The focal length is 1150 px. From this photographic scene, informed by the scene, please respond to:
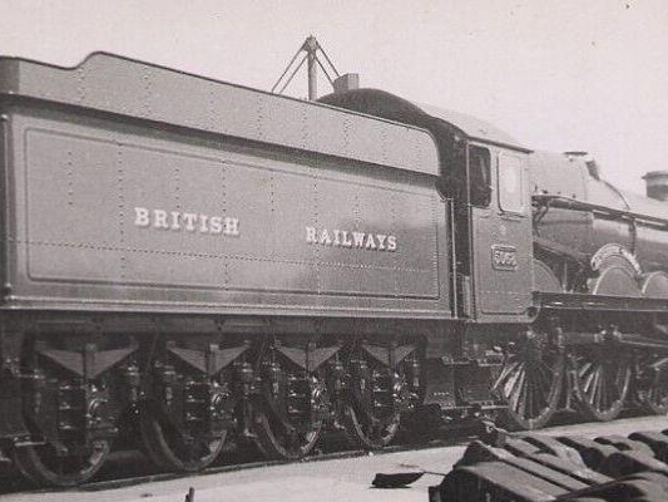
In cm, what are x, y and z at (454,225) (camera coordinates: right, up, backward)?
(140, 30, -1348)

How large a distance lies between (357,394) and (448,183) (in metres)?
3.02

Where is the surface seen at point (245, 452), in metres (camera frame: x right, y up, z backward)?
(-0.95, -2.15, -12.28)

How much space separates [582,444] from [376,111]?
776 cm

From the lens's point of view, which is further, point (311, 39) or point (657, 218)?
point (311, 39)

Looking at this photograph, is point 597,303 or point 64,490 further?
point 597,303

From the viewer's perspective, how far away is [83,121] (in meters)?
9.09

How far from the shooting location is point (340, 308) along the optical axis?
38.0 feet

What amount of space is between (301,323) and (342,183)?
5.36 feet

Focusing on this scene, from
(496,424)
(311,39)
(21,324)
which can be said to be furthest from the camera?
(311,39)

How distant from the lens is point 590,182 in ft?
57.9

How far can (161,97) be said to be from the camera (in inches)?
381

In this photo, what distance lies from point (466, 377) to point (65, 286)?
617 cm

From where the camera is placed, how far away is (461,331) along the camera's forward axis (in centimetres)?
1347

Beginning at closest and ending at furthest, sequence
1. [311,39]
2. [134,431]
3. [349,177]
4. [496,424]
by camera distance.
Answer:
[134,431] → [349,177] → [496,424] → [311,39]

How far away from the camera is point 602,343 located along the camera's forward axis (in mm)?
16164

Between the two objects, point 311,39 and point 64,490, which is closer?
point 64,490

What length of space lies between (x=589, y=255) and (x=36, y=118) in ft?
33.1

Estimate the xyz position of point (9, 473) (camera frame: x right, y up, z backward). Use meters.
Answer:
(-2.96, -2.03, -10.41)

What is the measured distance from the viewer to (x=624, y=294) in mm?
17184

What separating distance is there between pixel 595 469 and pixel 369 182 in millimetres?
6224

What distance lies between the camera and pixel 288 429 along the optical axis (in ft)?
36.8

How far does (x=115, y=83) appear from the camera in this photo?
9290 millimetres
